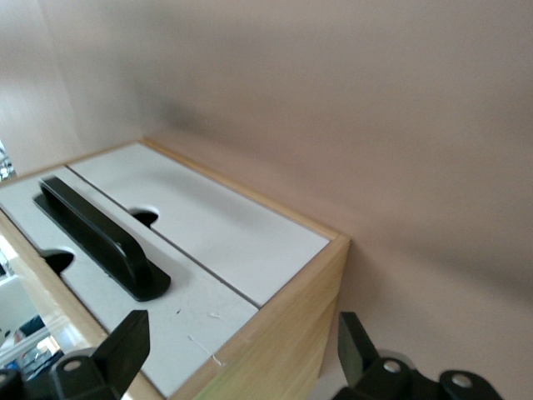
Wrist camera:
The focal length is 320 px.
What's the horizontal offset of the black handle at pixel (128, 258) from the tool tip in this view?
Answer: left by 3 inches
Robot self-check: advance 5 inches in gripper direction; still short of the black handle at pixel (128, 258)? (yes/no)
Answer: no
wrist camera: gripper needs up or down to point at the black handle at pixel (128, 258)?
Answer: up
